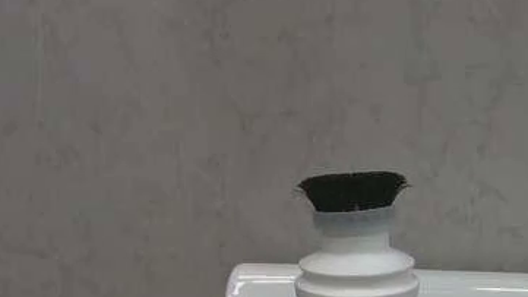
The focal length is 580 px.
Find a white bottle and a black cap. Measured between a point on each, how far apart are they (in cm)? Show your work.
White bottle: pixel (354, 286), depth: about 16.9 cm
Black cap: pixel (338, 190), depth: about 17.4 cm
Offset across the image: about 2.9 cm
Depth offset = 17.4 - 16.9 = 0.5 cm
Straight-line distance = sqrt(offset across the image^2 + depth offset^2) = sqrt(2.9^2 + 0.5^2) = 2.9 cm
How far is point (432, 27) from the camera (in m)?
0.348
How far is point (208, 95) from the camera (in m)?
0.378
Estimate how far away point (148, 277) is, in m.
0.412
